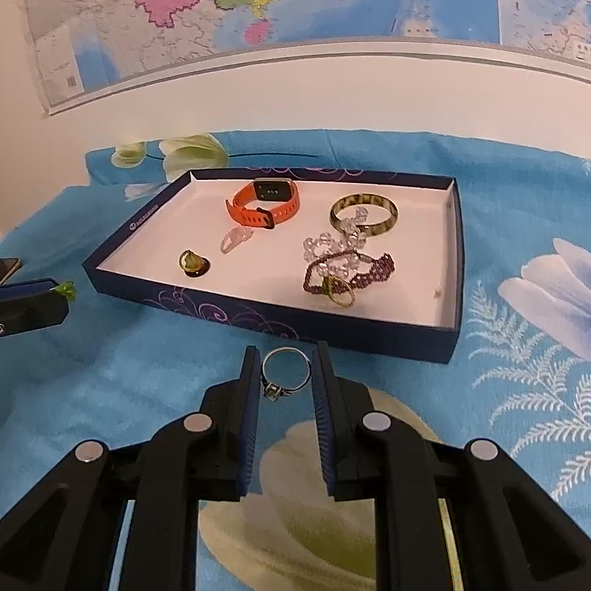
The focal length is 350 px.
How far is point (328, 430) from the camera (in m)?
0.081
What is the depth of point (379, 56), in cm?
32.9
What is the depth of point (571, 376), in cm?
15.4
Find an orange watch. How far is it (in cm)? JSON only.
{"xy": [267, 188], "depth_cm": 35.8}
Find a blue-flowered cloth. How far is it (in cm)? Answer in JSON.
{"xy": [568, 365], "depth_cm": 16.1}
